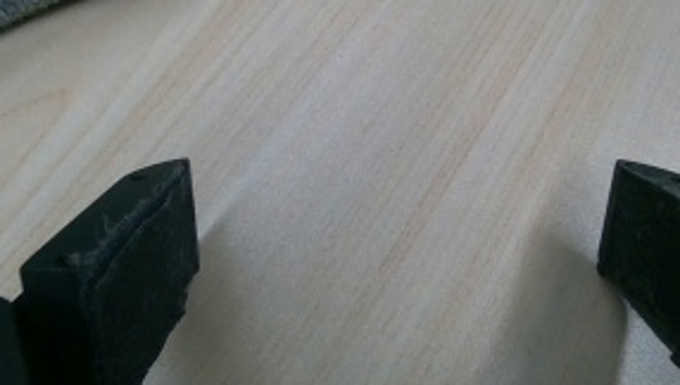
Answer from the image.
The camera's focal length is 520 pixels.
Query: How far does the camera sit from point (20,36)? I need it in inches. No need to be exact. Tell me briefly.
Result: The distance between the lens and point (20,36) is 5 inches.
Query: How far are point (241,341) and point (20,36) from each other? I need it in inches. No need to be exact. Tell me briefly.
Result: The distance from point (241,341) to point (20,36) is 4 inches.
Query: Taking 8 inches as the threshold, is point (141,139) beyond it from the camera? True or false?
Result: False
